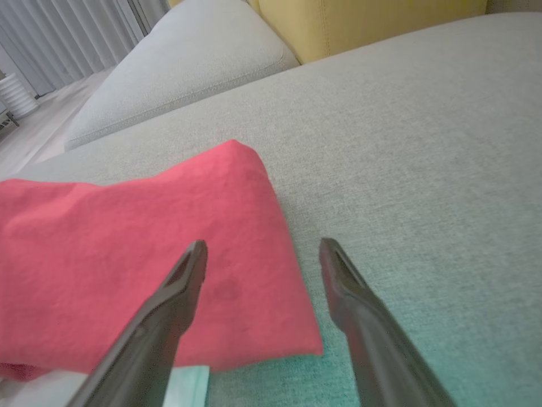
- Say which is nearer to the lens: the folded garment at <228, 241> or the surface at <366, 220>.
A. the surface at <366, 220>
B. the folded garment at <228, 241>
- B. the folded garment at <228, 241>
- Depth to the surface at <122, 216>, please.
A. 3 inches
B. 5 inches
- B. 5 inches
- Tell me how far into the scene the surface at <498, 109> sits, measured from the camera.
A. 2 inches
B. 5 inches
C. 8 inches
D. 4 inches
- C. 8 inches
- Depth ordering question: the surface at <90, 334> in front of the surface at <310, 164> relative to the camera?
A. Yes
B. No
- A. Yes
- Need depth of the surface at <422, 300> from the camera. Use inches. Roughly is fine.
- 5 inches.
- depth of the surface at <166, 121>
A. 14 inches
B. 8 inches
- A. 14 inches
